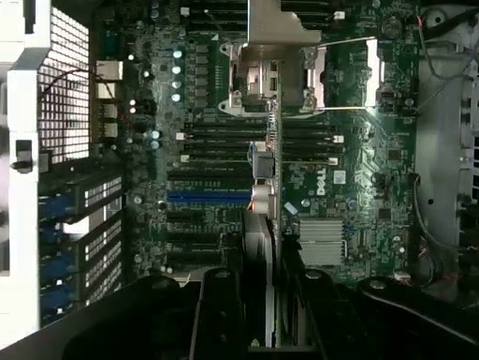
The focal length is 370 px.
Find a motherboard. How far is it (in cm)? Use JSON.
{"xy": [171, 123], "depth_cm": 35.8}
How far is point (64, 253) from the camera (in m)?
0.25
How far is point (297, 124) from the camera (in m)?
0.36
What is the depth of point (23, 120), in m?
0.21
